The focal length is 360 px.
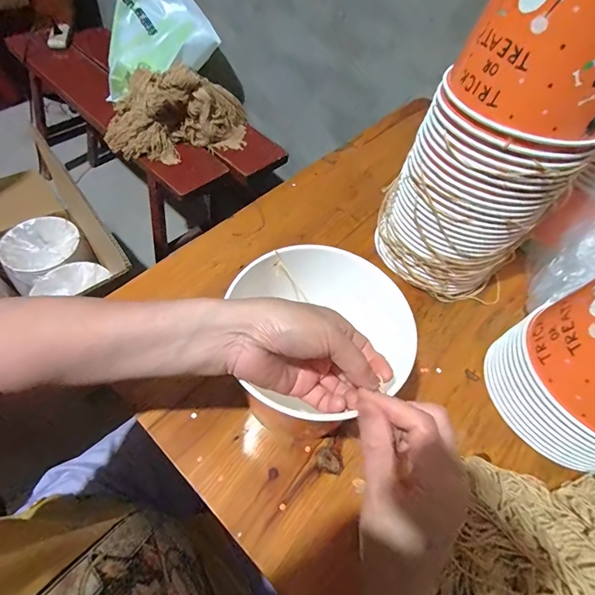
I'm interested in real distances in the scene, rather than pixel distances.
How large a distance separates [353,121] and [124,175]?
916 millimetres

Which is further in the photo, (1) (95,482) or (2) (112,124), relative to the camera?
(2) (112,124)

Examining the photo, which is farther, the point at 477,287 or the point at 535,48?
the point at 477,287

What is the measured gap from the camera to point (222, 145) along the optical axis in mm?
948

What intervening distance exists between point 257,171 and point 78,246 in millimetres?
476

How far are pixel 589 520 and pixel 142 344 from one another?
0.40 m

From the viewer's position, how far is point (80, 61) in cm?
119.8

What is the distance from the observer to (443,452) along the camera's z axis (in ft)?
0.77

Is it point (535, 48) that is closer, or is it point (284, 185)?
point (535, 48)

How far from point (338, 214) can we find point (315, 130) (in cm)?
65.2

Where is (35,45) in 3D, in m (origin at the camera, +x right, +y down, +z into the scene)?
(-0.841, -0.810, 1.070)

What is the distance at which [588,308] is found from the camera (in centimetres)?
33.9

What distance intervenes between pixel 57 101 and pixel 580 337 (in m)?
2.08

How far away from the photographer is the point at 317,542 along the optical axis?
33.9 cm

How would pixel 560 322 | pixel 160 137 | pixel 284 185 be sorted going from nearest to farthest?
pixel 560 322
pixel 284 185
pixel 160 137

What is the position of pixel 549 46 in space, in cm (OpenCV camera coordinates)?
(19.2, -19.3, 28.2)

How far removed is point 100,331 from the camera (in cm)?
24.4

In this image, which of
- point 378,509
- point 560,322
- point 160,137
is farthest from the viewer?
point 160,137

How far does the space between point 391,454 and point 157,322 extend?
17.4cm

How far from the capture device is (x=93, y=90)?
1.33 m

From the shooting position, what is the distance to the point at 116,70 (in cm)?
95.3

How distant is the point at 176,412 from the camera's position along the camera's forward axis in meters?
0.38

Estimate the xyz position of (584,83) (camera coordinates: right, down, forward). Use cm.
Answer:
(22.2, -16.8, 29.0)
